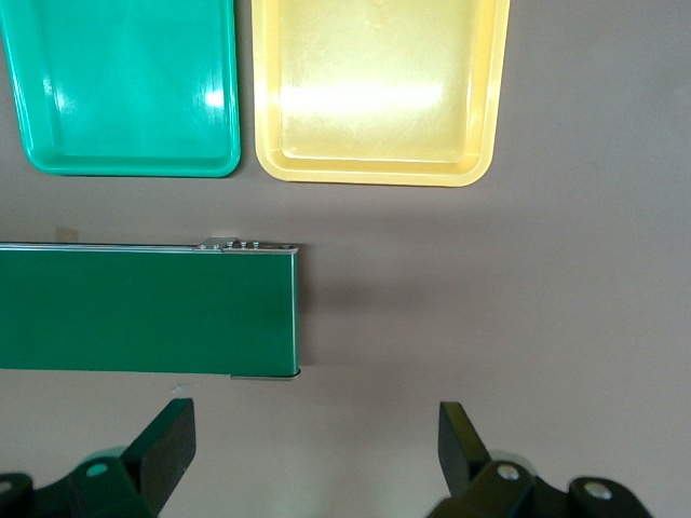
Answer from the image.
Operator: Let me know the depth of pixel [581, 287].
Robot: Pixel [581, 287] sits about 527 mm away.
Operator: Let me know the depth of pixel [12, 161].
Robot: Pixel [12, 161] sits about 507 mm away.
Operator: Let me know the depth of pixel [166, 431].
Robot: Pixel [166, 431] sits about 127 mm away.
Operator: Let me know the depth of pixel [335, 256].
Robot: Pixel [335, 256] sits about 526 mm away.
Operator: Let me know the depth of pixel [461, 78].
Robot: Pixel [461, 78] sits about 468 mm away.
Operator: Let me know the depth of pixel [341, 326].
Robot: Pixel [341, 326] sits about 551 mm away.
